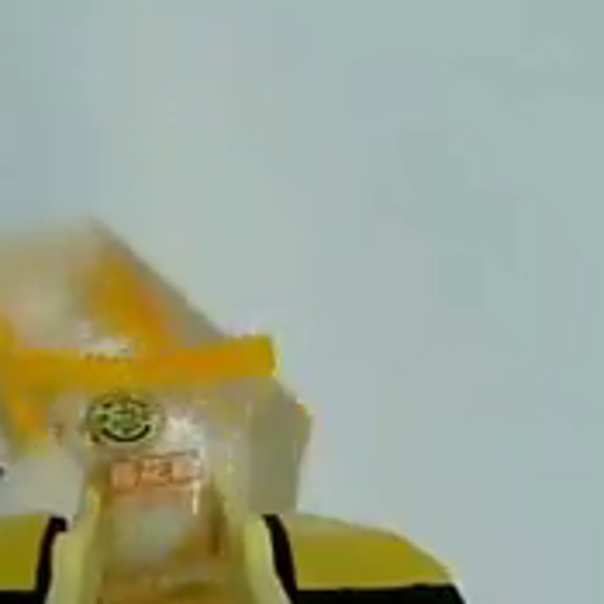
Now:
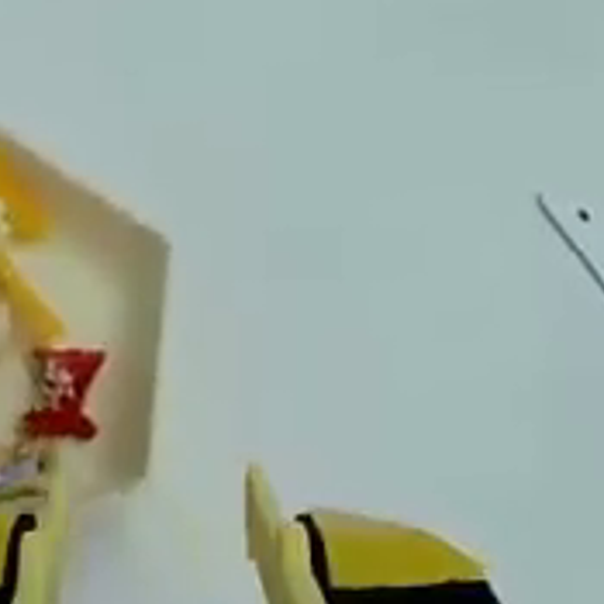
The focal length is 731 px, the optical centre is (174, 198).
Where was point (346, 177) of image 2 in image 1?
[515, 306]
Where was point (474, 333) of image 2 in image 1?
out of view
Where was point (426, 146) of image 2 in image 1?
[602, 267]
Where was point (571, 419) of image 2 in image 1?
out of view
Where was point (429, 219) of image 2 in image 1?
[596, 364]
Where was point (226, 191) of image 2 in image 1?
[379, 318]
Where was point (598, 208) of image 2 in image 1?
out of view
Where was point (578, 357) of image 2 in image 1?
out of view
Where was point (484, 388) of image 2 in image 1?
out of view
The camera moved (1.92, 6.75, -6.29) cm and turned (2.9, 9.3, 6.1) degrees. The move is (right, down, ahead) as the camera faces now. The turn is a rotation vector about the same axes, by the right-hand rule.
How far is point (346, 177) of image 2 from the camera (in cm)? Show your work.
In image 1: (515, 306)
Lens distortion: too large to triangulate
Estimated depth ≈ 41.8 cm
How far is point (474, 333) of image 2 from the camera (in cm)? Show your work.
In image 1: out of view, so can't triangulate
Estimated depth ≈ 36.0 cm
